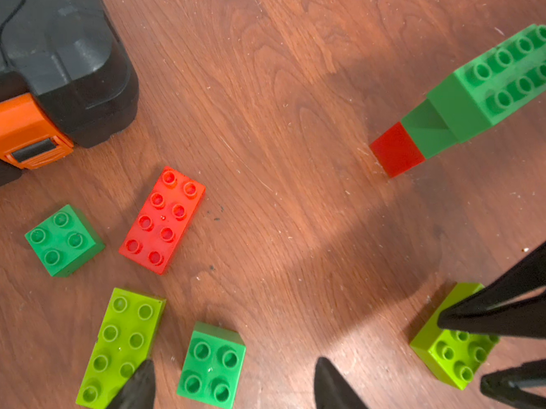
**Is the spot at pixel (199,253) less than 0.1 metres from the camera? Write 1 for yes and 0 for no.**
0

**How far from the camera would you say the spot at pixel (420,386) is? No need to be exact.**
~0.21 metres

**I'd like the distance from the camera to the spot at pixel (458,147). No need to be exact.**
~0.27 metres

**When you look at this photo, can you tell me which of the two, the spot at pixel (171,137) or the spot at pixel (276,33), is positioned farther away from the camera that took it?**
The spot at pixel (276,33)

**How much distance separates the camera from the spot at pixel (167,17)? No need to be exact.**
~0.23 metres

